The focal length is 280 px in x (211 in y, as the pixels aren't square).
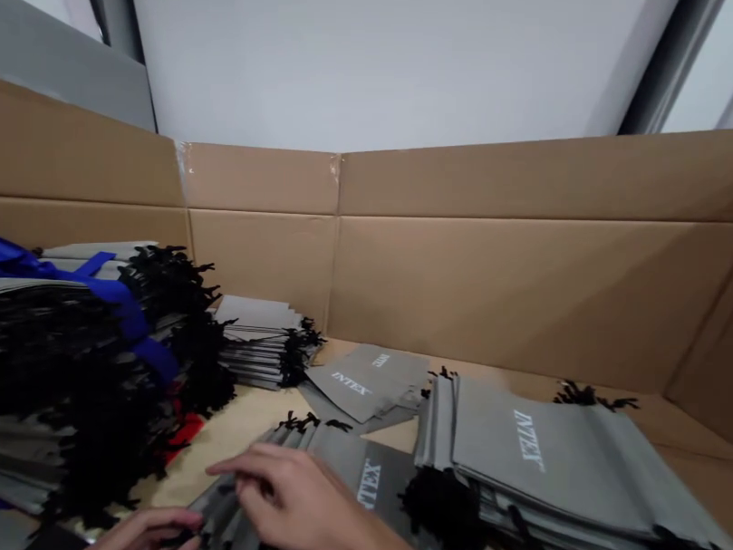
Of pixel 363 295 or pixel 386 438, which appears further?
pixel 363 295

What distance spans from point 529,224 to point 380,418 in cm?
57.3

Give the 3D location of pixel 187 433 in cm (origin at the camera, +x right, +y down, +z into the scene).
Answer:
(-26.3, 31.4, 35.6)

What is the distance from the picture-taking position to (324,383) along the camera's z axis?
0.549 m

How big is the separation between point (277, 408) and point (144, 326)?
1.026ft

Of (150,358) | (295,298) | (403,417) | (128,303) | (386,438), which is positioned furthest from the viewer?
(295,298)

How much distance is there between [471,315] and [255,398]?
52.9 centimetres

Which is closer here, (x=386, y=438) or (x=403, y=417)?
(x=386, y=438)

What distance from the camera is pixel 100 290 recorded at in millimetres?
231

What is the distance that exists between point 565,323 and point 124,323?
2.592 ft

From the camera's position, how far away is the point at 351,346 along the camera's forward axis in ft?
2.467

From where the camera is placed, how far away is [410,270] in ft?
2.358

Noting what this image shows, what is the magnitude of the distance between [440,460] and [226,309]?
57.5 cm

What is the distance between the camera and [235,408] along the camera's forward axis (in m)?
0.440

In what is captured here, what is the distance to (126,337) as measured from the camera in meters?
0.260

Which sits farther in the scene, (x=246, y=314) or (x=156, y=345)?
(x=246, y=314)

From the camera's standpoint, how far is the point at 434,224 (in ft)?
2.242

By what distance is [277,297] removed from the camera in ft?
2.402

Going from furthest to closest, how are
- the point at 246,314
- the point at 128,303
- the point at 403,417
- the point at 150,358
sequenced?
the point at 246,314, the point at 403,417, the point at 150,358, the point at 128,303

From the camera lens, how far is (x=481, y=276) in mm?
691

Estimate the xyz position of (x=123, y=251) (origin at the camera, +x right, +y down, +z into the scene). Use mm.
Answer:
(-279, -37, 283)

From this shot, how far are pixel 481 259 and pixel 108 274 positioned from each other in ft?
2.187

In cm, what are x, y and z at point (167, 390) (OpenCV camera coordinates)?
(-26.8, 20.8, 32.6)
